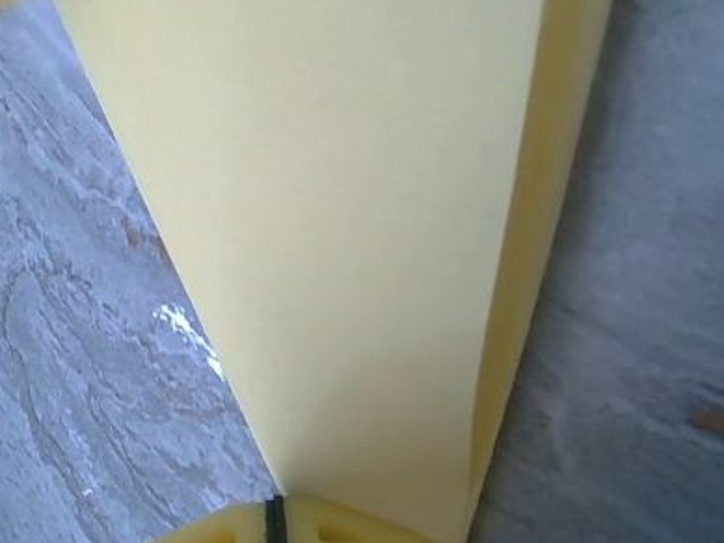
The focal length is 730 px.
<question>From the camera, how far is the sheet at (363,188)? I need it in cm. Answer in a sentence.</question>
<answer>I'd say 7.3 centimeters.</answer>
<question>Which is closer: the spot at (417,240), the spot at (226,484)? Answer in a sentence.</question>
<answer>The spot at (417,240) is in front.</answer>
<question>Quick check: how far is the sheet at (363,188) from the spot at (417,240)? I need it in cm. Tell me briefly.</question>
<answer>Just about 0.8 centimeters.</answer>
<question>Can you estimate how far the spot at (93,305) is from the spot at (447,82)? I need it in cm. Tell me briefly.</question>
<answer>Looks like 7.2 centimeters.</answer>
